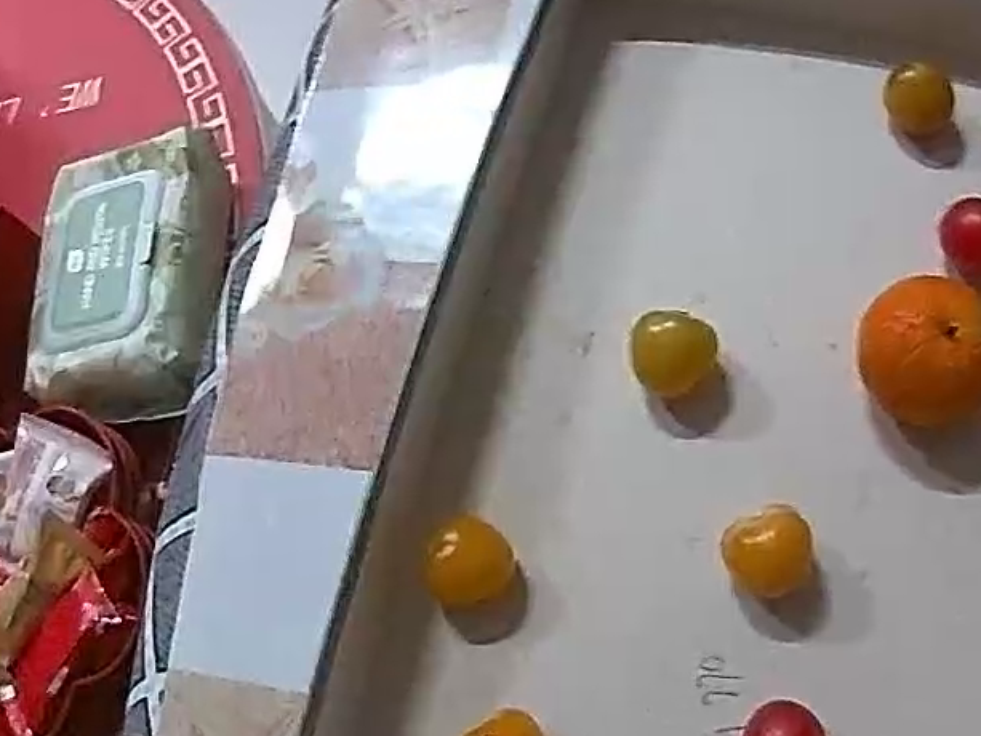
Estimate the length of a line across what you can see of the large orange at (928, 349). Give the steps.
Actual size ~ 3.6 cm
Edge pixels: (889, 286), (969, 414)
Apparent size = sqrt((969 - 889)**2 + (414 - 286)**2) = 151 px
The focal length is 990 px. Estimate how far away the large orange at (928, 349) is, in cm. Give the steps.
Distance from the camera = focal length * actual size / apparent size = 990 * 3.6 / 151 = 23.6 cm
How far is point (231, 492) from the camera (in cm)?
26.8
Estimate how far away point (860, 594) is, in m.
0.235
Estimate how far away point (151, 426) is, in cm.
46.3
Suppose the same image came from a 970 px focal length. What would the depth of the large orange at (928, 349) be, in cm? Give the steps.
Distance from the camera = focal length * actual size / apparent size = 970 * 3.6 / 151 = 23.1 cm
